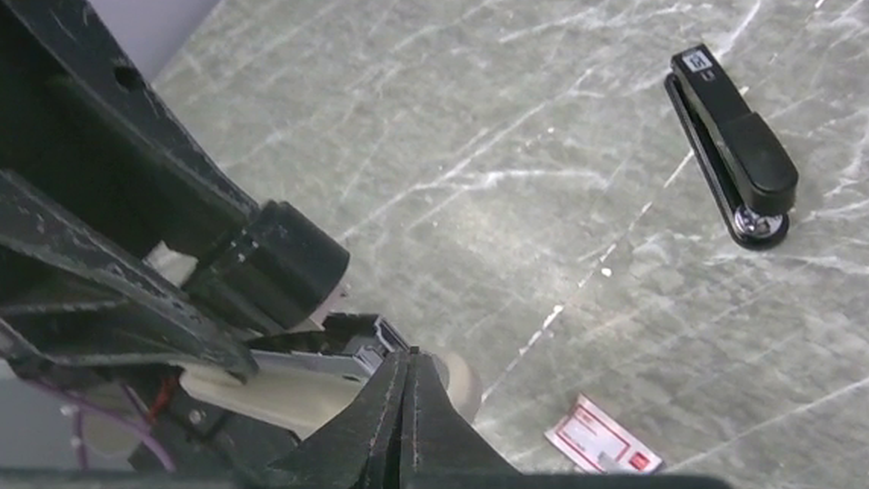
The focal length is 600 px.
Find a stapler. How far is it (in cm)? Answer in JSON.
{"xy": [748, 170], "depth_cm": 36.0}
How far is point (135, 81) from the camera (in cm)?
17.3
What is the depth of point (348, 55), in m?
0.569
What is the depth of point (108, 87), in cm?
16.6
